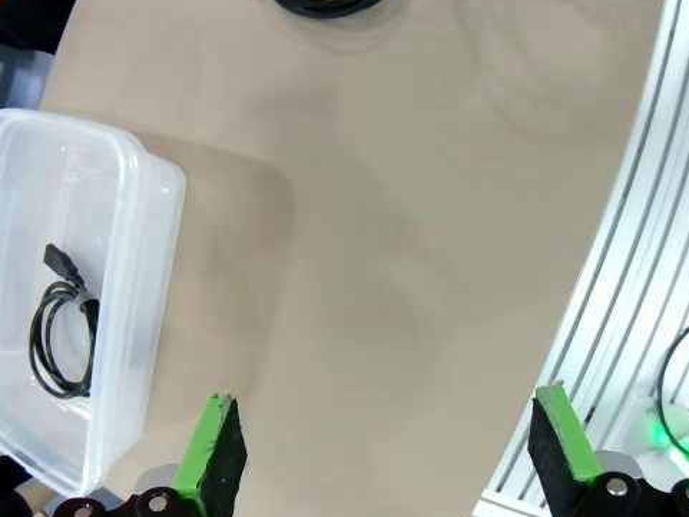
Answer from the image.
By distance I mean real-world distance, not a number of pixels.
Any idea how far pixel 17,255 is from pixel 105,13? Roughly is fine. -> approximately 28 centimeters
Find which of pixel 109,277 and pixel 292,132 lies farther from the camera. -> pixel 292,132
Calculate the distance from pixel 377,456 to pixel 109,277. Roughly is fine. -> approximately 27 centimeters
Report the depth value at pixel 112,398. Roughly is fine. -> approximately 40 centimeters
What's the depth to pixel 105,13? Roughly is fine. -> approximately 49 centimeters
